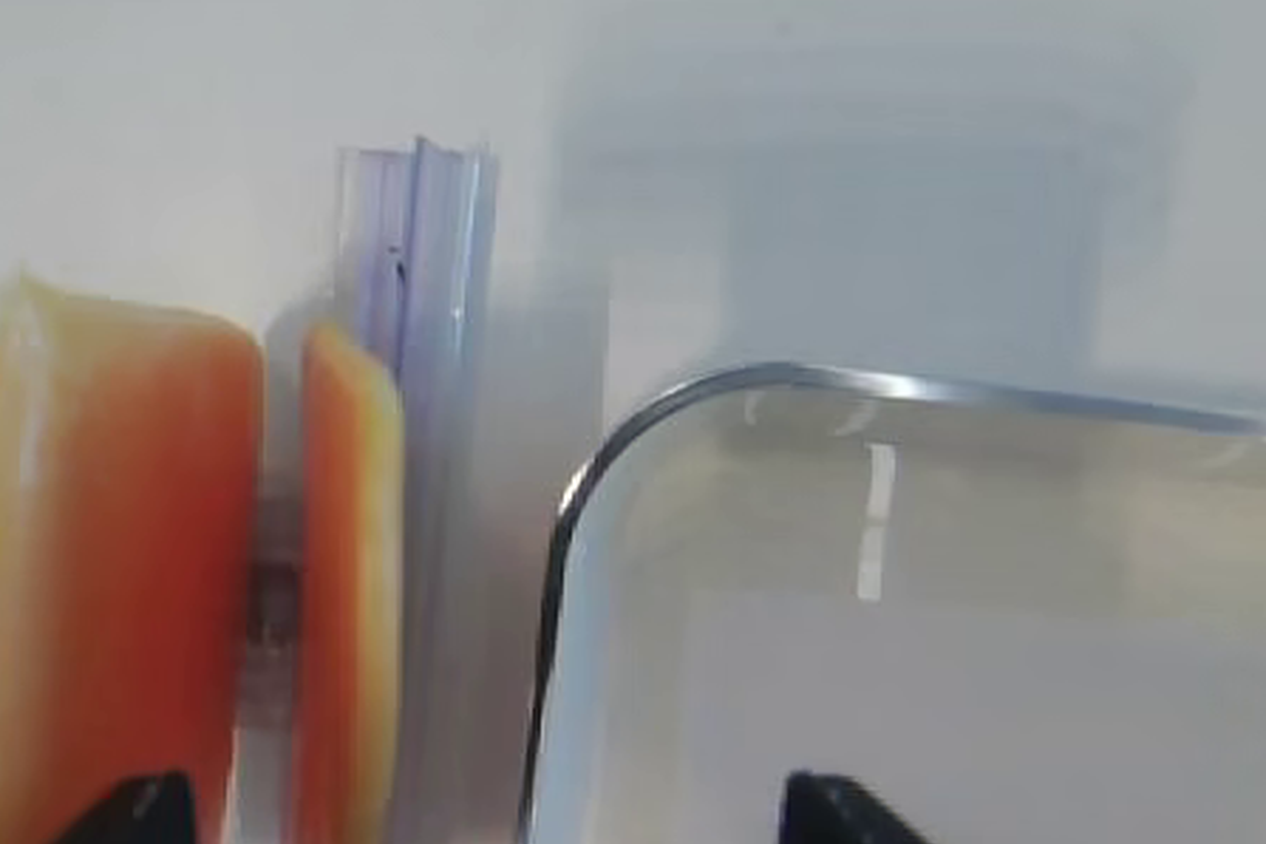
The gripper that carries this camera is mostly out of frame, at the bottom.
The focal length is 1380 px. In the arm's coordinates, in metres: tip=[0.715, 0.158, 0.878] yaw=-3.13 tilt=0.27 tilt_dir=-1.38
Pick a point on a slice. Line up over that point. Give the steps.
Slice: pixel (97, 607)
Where the gripper would land: (505, 629)
Offset right in the picture: about -0.037 m
Offset up in the picture: about 0.018 m
Picture right, in the arm's axes = (cos(yaw), sin(yaw)) = (cos(-3.13), sin(-3.13)) = (-1.000, -0.012)
Picture up, in the arm's axes = (-sin(yaw), cos(yaw)) = (0.012, -1.000)
Move = offset right * picture right + offset up * picture up = -0.037 * (-1.000, -0.012) + 0.018 * (0.012, -1.000) = (0.037, -0.018) m
Goal = tip + move = (0.715, 0.158) + (0.037, -0.018) = (0.752, 0.140) m
Distance to move = sqrt(0.037^2 + (-0.018)^2) = 0.041 m
Lined up already (within 0.02 m)? 0.041 >= 0.02, so no
